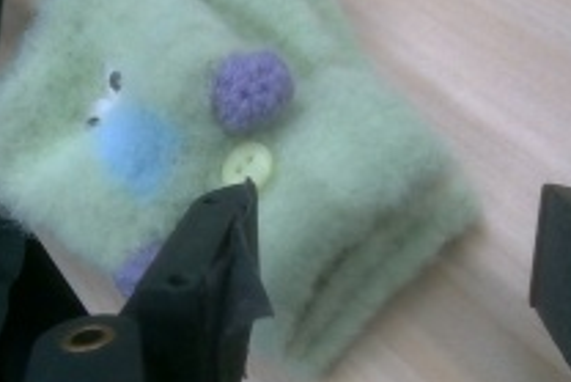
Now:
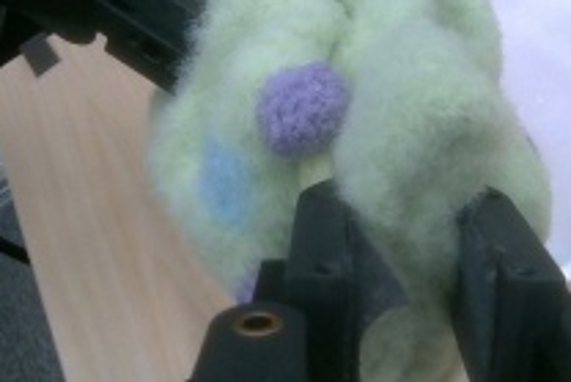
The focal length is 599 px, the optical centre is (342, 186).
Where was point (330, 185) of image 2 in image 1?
moved
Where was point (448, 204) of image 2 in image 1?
moved
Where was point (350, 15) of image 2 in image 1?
moved
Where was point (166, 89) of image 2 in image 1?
on the gripper
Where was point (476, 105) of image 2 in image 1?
moved
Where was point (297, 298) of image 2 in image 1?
on the gripper
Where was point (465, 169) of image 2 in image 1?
moved
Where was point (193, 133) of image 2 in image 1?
moved
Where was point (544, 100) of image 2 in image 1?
out of view
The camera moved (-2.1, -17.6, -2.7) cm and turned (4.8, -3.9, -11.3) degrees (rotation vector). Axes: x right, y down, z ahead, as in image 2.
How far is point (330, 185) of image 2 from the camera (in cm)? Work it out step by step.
Match in image 1: it moved, so can't triangulate
Depth ≈ 9.7 cm
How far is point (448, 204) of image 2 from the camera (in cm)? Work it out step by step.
Match in image 1: it moved, so can't triangulate
Depth ≈ 9.2 cm
